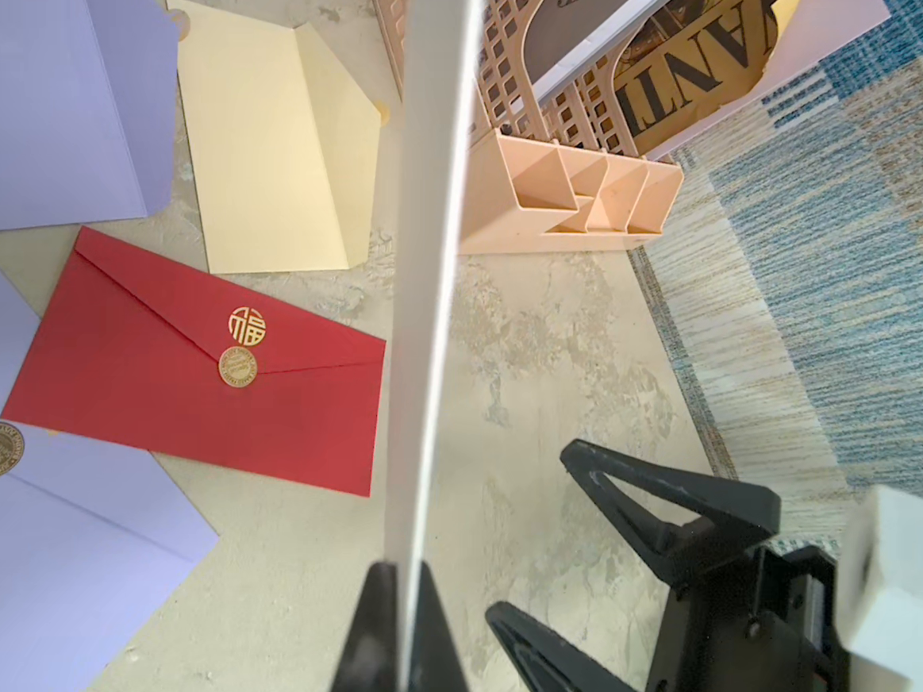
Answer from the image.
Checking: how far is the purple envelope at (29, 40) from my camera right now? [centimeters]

33.9 centimeters

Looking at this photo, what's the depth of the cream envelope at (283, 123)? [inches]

17.1 inches

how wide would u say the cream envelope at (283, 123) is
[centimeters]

15.0 centimeters

